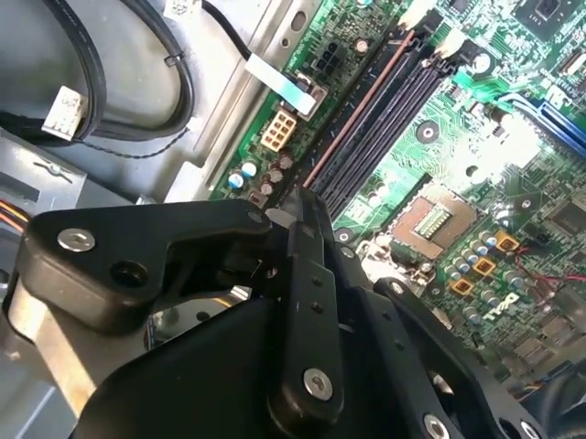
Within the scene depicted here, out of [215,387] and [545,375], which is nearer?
[215,387]

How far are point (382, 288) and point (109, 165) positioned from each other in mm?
178

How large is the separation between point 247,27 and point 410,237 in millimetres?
147

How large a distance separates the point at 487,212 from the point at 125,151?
21.4 cm

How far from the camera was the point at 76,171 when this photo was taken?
15.8 cm

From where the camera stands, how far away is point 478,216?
20.8cm

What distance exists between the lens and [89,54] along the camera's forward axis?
16.4 centimetres

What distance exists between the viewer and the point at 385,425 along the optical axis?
0.213 feet

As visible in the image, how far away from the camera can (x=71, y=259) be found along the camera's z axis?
64 mm

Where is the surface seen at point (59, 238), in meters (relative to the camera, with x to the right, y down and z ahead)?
(-0.044, 0.004, 0.067)

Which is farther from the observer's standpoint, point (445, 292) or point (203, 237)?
point (445, 292)

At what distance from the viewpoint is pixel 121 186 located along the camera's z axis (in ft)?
0.722

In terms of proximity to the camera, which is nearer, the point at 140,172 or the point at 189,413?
the point at 189,413

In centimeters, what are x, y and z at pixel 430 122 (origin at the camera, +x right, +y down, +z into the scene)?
(7.2, -5.0, 18.6)

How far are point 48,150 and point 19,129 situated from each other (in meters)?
0.036

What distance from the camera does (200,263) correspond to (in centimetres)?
10.0

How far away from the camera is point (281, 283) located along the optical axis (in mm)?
95

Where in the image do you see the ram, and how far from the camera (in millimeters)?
(357, 110), 152 millimeters
